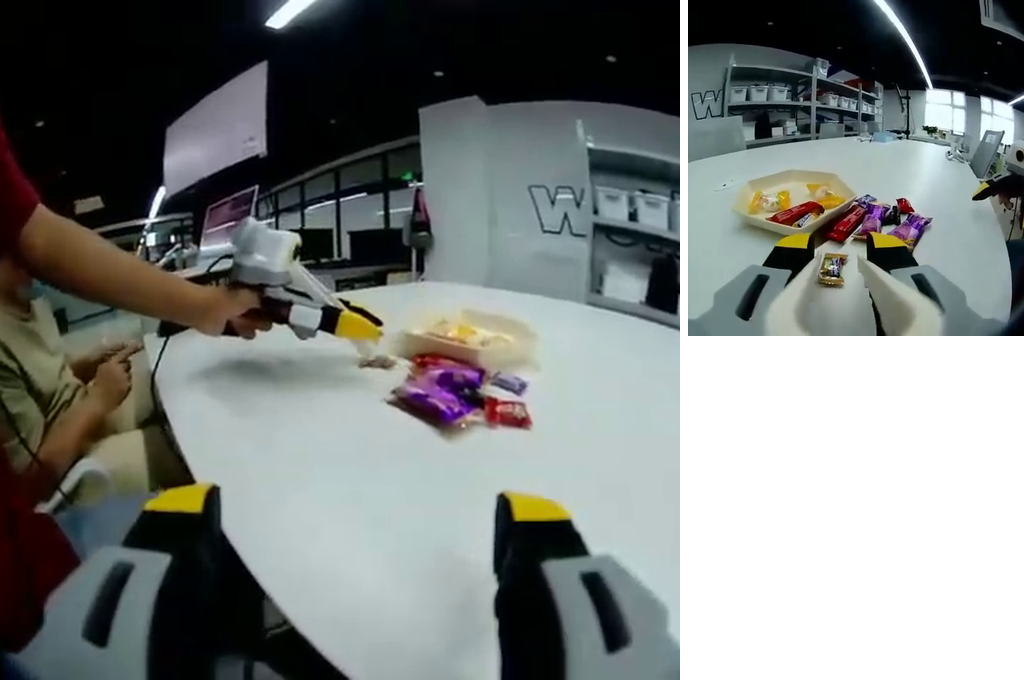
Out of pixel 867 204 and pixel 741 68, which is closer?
pixel 867 204

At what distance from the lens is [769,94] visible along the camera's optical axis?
1667 mm

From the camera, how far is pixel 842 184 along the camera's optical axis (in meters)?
0.27

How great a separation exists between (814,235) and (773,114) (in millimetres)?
2744

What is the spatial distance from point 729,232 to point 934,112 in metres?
5.88

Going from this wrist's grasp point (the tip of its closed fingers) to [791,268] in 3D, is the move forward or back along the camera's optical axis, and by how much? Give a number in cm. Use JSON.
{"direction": "back", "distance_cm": 6.5}

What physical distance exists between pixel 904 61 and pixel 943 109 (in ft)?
7.94

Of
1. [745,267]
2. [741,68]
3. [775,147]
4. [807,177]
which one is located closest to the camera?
[745,267]

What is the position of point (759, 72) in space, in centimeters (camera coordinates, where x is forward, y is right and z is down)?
(145.1, -134.5, -140.2)

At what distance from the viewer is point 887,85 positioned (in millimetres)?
4954

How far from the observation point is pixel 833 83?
2581mm

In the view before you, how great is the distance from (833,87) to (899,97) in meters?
1.71

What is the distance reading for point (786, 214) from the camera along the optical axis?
179mm

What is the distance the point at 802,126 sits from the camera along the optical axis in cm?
278.1

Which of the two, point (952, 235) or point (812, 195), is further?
point (812, 195)

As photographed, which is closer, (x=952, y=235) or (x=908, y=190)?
(x=952, y=235)

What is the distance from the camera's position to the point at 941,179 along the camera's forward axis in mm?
420

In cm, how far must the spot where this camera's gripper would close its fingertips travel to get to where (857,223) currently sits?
8.4

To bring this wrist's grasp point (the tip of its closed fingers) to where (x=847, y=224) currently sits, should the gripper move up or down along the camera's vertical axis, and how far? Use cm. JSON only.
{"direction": "down", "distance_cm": 2.4}

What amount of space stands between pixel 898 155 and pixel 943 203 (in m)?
0.49

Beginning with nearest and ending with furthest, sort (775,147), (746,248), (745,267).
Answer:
(745,267)
(746,248)
(775,147)

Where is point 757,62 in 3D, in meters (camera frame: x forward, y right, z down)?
(1.630, -1.626, -1.854)

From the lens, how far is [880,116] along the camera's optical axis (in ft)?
14.92

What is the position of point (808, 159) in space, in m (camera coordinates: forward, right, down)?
(0.574, -0.190, -0.036)

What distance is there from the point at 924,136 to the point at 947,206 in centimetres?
327.0

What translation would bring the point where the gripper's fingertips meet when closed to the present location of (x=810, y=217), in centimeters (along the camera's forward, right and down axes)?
(6.1, -4.3, 1.6)

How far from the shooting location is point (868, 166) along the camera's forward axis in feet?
1.65
